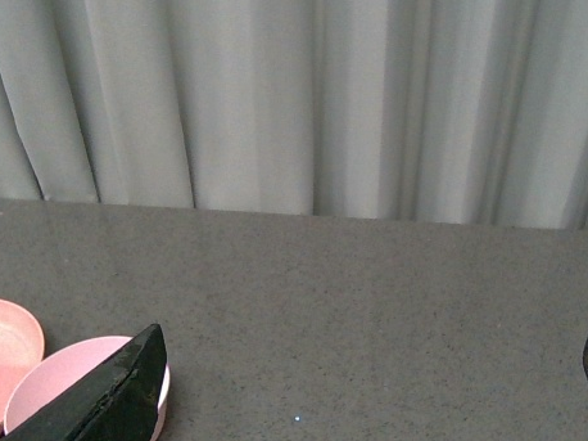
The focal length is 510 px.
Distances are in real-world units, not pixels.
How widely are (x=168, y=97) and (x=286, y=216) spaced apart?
22.4 cm

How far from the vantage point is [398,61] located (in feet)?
2.050

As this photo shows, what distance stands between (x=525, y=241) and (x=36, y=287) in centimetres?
61.1

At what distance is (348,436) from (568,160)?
1.542 ft

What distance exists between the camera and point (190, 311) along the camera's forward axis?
55.9 centimetres

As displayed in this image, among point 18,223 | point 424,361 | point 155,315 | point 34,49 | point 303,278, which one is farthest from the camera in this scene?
point 18,223

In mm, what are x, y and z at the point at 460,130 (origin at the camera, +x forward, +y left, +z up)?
(660, -218, 118)

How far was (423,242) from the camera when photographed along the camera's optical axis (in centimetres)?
66.5

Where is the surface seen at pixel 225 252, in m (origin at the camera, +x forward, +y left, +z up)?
(0.655, 0.086, -0.041)

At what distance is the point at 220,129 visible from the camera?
694 millimetres

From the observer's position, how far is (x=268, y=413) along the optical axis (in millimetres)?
438

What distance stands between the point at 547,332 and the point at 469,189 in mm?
243

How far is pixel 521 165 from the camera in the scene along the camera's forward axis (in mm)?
687

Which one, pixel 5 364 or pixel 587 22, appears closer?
pixel 5 364

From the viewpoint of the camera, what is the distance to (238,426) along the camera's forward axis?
428mm

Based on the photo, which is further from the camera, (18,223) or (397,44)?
(18,223)

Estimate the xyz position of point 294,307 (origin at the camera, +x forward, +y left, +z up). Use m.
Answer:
(0.558, -0.001, -0.095)

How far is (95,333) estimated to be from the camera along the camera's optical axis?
537 millimetres

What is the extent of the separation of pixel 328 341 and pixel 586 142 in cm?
42.5

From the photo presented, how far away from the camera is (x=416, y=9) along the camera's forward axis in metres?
0.606

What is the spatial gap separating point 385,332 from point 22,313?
36.4 centimetres

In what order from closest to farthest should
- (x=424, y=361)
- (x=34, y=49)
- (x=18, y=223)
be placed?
1. (x=424, y=361)
2. (x=34, y=49)
3. (x=18, y=223)

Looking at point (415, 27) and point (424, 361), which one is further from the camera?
point (415, 27)
